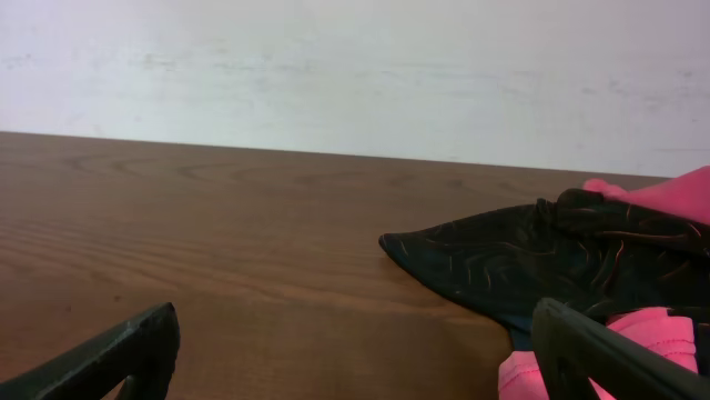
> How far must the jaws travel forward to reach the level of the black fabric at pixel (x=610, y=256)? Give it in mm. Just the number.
200
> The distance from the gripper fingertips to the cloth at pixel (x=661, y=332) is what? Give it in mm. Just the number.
189
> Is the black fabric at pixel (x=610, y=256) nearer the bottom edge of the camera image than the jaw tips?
No.
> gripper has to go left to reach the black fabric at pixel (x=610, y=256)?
No.
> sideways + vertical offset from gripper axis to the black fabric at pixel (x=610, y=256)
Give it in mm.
right 231, down 109
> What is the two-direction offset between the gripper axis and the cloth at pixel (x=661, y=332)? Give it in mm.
right 161, down 70
